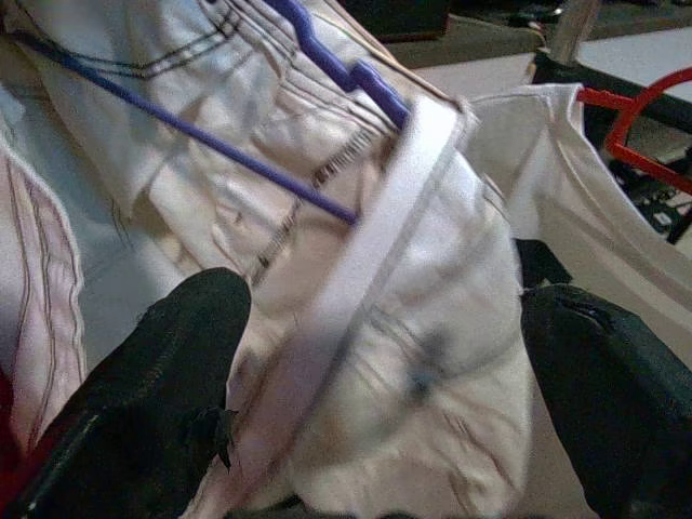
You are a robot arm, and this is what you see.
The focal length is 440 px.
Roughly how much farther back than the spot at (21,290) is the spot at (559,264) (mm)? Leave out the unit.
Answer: 182
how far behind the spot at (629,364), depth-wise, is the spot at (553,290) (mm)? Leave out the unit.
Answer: 25
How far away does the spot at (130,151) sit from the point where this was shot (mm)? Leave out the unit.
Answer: 221
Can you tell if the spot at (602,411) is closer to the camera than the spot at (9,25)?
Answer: Yes.
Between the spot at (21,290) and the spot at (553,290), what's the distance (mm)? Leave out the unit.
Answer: 172
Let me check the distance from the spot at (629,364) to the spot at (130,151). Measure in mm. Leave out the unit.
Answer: 228
